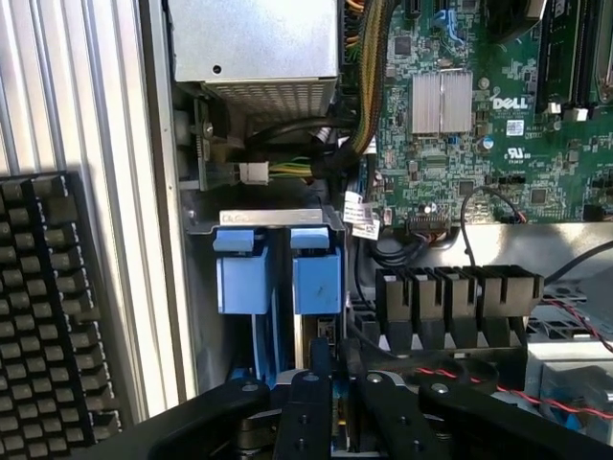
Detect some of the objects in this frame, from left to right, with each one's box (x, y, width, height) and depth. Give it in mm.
- black keyboard: [0, 172, 124, 287], 318 mm
- silver heat sink: [168, 0, 171, 125], 142 mm
- yellow black cable bundle: [311, 0, 87, 178], 200 mm
- green motherboard: [371, 0, 242, 226], 294 mm
- silver heat sink: [411, 71, 62, 63], 277 mm
- black RAM slot: [536, 3, 17, 110], 278 mm

